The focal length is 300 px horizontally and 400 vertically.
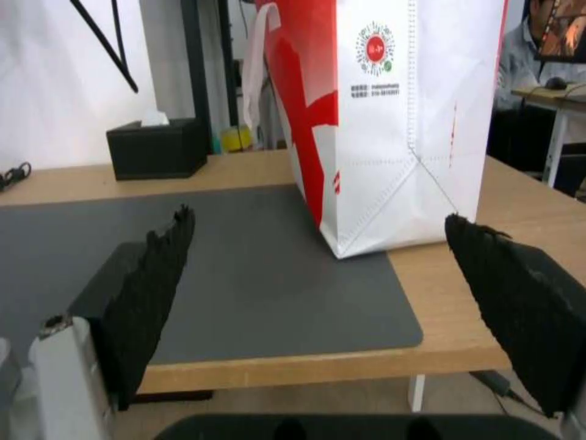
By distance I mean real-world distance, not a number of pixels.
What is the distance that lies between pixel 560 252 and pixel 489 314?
409 mm

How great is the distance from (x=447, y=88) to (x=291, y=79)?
192 mm

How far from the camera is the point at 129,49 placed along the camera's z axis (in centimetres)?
82.8

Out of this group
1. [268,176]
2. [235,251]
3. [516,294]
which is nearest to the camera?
[516,294]

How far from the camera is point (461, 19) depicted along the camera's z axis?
13.52 inches

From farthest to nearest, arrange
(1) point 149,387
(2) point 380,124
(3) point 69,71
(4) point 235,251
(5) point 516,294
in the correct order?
(3) point 69,71, (4) point 235,251, (2) point 380,124, (1) point 149,387, (5) point 516,294

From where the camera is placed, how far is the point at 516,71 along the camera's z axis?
192.6 centimetres

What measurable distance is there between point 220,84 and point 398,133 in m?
1.05

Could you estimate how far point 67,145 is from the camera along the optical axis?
910 mm

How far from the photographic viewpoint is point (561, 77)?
1.55 meters

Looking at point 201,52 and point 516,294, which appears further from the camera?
point 201,52

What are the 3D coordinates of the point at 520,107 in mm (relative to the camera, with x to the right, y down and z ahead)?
(1442, -512, 1859)

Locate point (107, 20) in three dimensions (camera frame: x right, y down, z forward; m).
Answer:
(-0.499, -0.398, 0.809)

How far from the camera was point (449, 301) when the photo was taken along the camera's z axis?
335mm

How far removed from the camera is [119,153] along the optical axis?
0.73 meters

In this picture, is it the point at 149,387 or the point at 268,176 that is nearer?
the point at 149,387

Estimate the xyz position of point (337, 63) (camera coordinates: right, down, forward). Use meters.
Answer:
(0.053, -0.132, 0.344)

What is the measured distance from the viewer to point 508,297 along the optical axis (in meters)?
0.09

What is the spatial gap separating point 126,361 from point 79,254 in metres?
0.50

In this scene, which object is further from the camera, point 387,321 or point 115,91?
point 115,91

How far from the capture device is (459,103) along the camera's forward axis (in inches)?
14.32

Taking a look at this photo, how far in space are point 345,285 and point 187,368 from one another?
0.630ft

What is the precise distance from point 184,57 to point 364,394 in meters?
1.14
